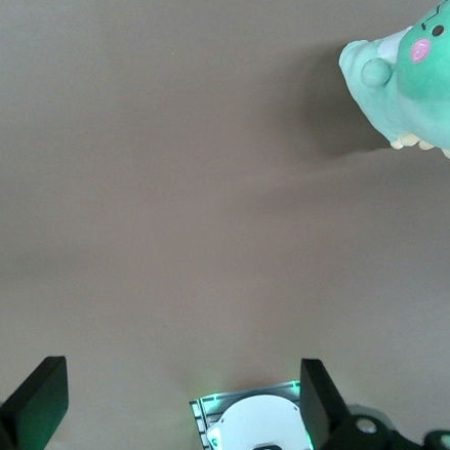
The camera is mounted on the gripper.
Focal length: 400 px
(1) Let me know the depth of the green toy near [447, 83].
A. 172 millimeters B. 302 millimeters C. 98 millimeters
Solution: B. 302 millimeters
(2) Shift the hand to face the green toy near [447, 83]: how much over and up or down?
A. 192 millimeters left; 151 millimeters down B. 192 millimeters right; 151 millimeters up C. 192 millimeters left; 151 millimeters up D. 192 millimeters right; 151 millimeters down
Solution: B. 192 millimeters right; 151 millimeters up
